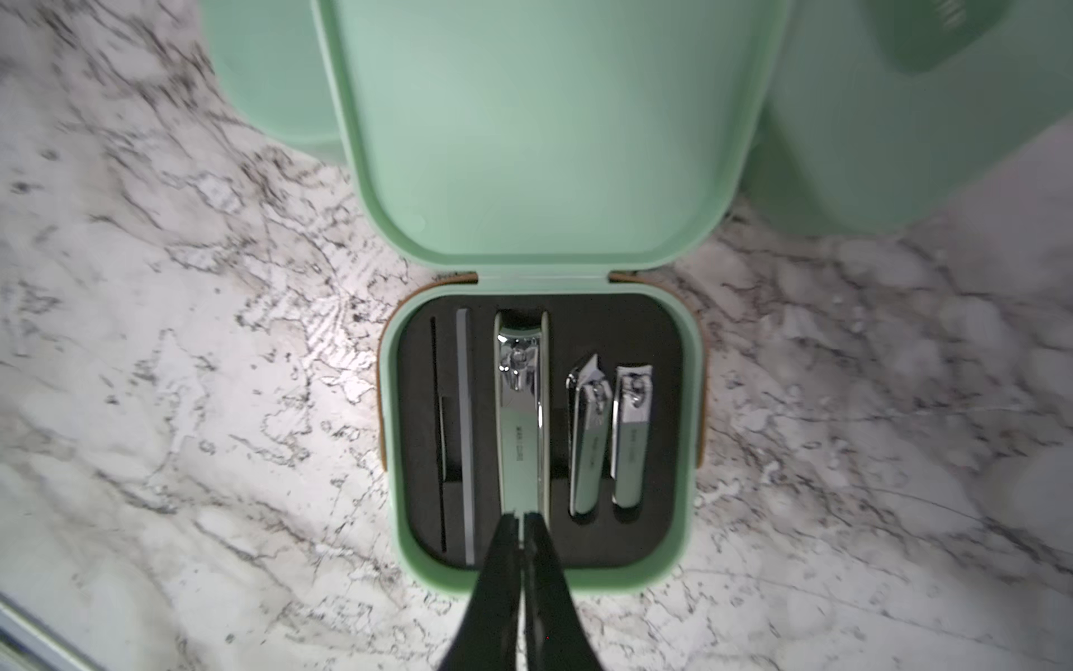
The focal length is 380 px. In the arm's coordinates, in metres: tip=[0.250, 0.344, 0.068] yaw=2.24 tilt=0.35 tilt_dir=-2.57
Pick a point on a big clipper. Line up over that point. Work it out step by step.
Big clipper: at (520, 418)
Spot straight below the gripper: (522, 462)
Gap right in the picture ≈ 0.000 m
Gap up in the picture ≈ 0.016 m
Picture right, in the arm's axes = (cos(yaw), sin(yaw)) = (cos(2.24), sin(2.24)) = (-0.620, 0.784)
Picture up, in the arm's axes = (-sin(yaw), cos(yaw)) = (-0.784, -0.620)
Move = gap right × picture right + gap up × picture up = 0.000 × (-0.620, 0.784) + 0.016 × (-0.784, -0.620) = (-0.013, -0.010) m
Target = tip + move = (0.250, 0.344) + (-0.013, -0.010) = (0.237, 0.334) m
Length of the move = √((-0.013)² + (-0.010)²) = 0.016 m
Lined up already (within 0.02 m)? 0.016 < 0.02, so yes
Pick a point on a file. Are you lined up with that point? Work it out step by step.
File: at (465, 435)
Spot straight below the gripper: (522, 462)
Gap right in the picture ≈ -0.021 m
Gap up in the picture ≈ 0.009 m
Picture right, in the arm's axes = (cos(yaw), sin(yaw)) = (cos(2.24), sin(2.24)) = (-0.620, 0.784)
Picture up, in the arm's axes = (-sin(yaw), cos(yaw)) = (-0.784, -0.620)
Move = gap right × picture right + gap up × picture up = -0.021 × (-0.620, 0.784) + 0.009 × (-0.784, -0.620) = (0.006, -0.022) m
Target = tip + move = (0.250, 0.344) + (0.006, -0.022) = (0.256, 0.322) m
Length of the move = √(0.006² + (-0.022)²) = 0.023 m
Lined up (within 0.02 m)? 0.023 ≥ 0.02, so no
